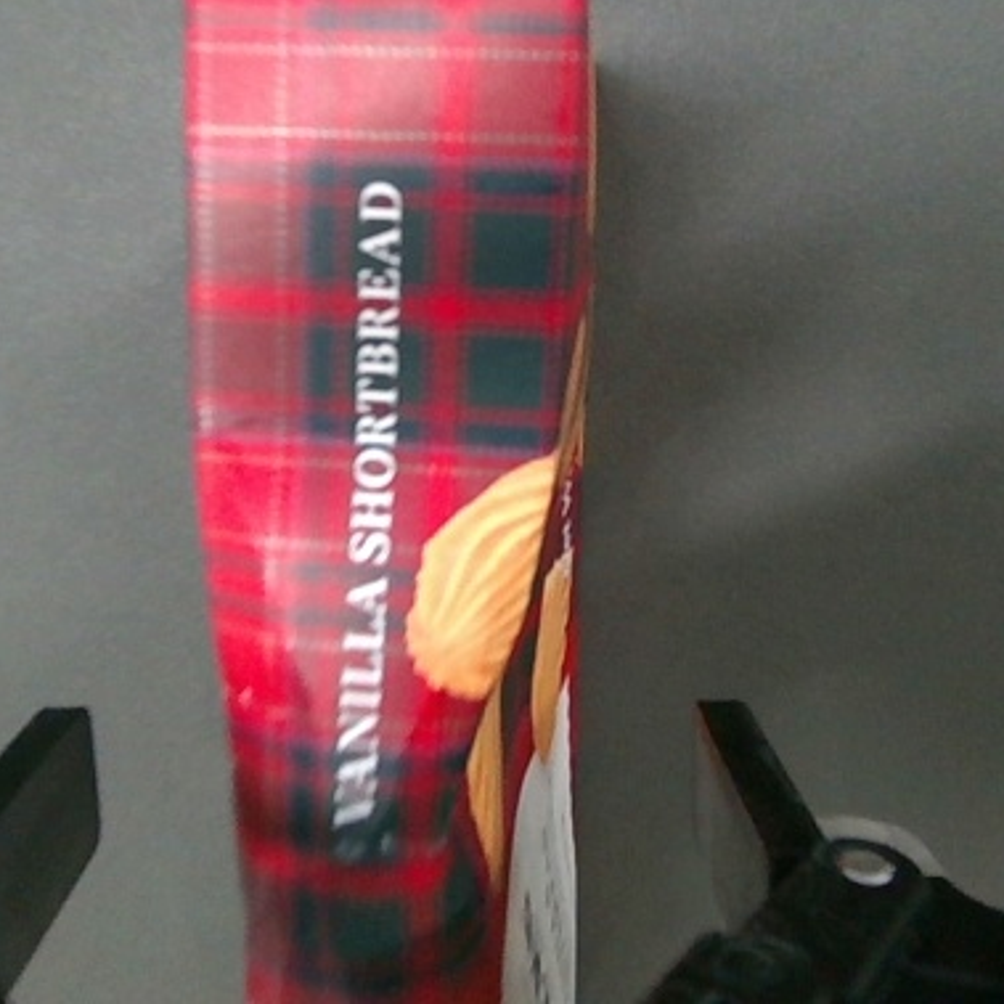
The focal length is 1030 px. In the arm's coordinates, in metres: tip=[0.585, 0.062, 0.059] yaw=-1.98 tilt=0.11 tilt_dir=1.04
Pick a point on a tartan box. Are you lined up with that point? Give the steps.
Tartan box: at (388, 101)
Spot straight below the gripper: (386, 711)
Offset right in the image ≈ 0.012 m
Offset up in the image ≈ 0.087 m
Image right, in the arm's axes = (cos(yaw), sin(yaw)) = (cos(-1.98), sin(-1.98)) = (-0.398, -0.917)
Image up, in the arm's axes = (-sin(yaw), cos(yaw)) = (0.917, -0.398)
Move = offset right × image right + offset up × image up = 0.012 × (-0.398, -0.917) + 0.087 × (0.917, -0.398) = (0.075, -0.046) m
Target = tip + move = (0.585, 0.062) + (0.075, -0.046) = (0.660, 0.016) m
Length of the move = √(0.075² + (-0.046)²) = 0.088 m
Lined up (within 0.02 m)? 0.088 ≥ 0.02, so no
